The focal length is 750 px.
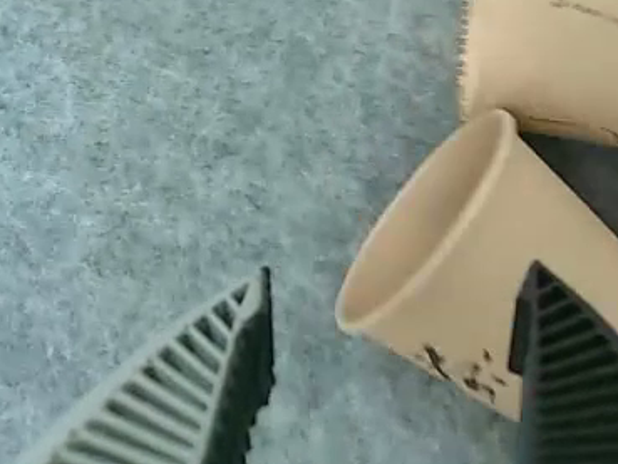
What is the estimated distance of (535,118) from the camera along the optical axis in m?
0.208

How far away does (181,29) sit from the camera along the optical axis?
24.5 cm

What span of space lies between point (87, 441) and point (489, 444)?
0.552ft

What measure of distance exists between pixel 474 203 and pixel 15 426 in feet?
0.486

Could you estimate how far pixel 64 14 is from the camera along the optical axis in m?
0.243

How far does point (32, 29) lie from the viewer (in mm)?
242

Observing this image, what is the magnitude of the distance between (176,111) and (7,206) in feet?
0.190

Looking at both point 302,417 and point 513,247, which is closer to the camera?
point 513,247

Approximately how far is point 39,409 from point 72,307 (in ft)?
0.100

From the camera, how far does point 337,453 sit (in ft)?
0.763

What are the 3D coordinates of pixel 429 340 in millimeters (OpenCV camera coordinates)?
(29, 26, 182)

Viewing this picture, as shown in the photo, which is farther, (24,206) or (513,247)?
(24,206)

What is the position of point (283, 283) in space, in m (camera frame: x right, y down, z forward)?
(-0.008, 0.016, 0.237)

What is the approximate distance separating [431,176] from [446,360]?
0.185ft

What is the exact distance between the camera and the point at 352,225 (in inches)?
9.46

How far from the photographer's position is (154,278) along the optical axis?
235mm

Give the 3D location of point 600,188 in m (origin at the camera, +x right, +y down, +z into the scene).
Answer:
(0.097, -0.014, 0.246)

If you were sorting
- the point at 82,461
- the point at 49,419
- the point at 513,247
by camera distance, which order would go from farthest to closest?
the point at 49,419 > the point at 513,247 > the point at 82,461

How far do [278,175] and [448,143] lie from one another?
57 millimetres

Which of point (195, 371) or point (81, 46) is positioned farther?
point (81, 46)

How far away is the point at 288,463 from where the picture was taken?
0.231 m

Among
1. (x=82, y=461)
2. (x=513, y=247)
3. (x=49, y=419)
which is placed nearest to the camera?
(x=82, y=461)

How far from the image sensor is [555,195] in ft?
0.614
